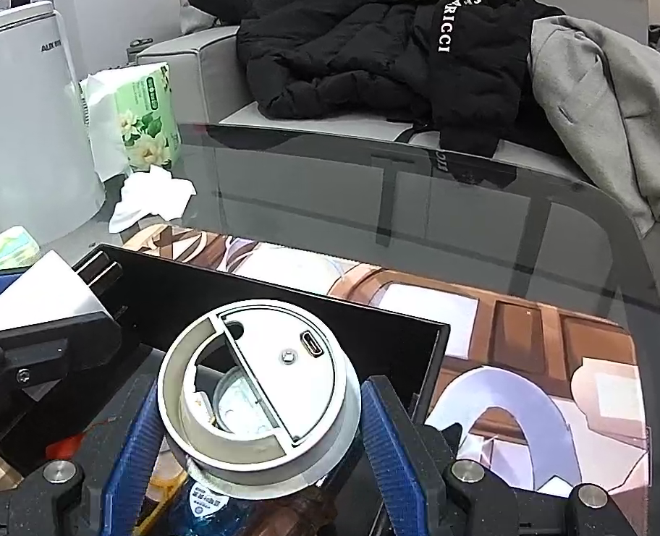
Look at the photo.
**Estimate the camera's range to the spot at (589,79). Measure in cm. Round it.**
62

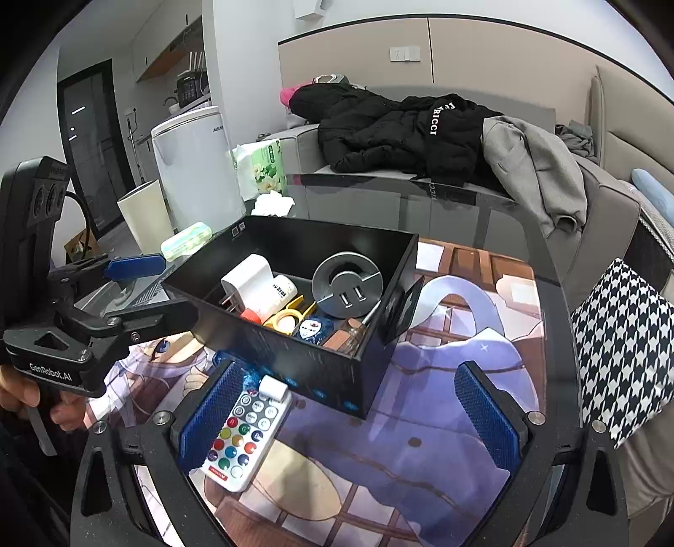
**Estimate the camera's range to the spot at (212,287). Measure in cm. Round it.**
22

